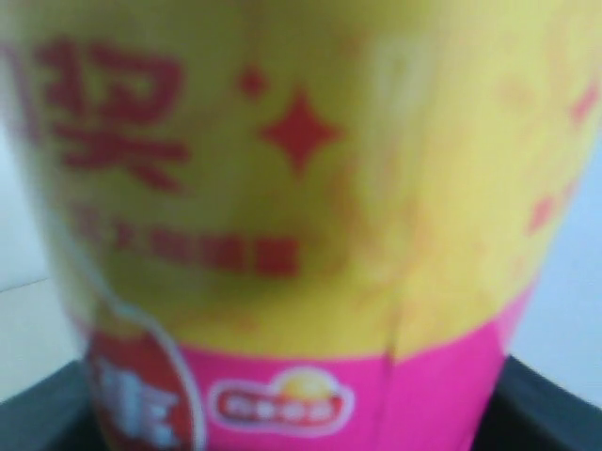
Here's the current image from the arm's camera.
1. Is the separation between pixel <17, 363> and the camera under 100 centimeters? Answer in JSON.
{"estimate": true}
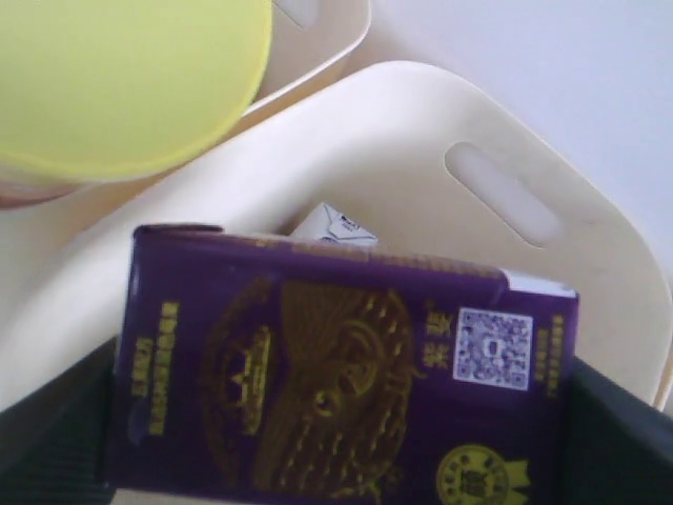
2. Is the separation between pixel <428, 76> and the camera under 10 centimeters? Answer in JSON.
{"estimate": false}
